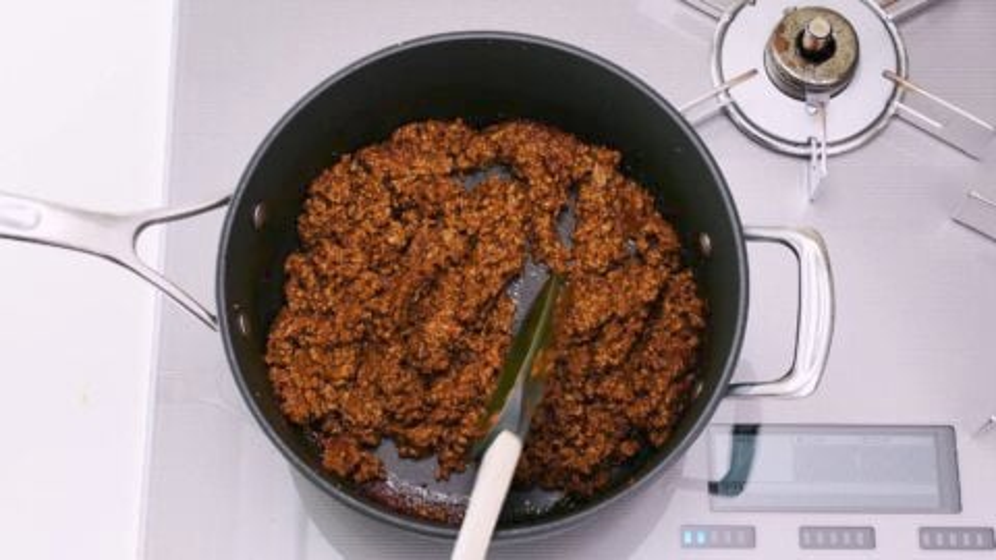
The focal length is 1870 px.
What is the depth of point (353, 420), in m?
1.002
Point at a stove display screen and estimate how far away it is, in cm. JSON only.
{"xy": [833, 469], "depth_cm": 102.4}
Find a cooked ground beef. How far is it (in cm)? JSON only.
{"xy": [453, 303], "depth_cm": 100.6}
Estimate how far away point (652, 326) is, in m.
1.016
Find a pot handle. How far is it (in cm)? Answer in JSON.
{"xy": [808, 314], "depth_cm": 97.8}
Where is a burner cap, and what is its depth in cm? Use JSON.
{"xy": [812, 52], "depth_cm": 104.8}
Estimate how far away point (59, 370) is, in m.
1.063
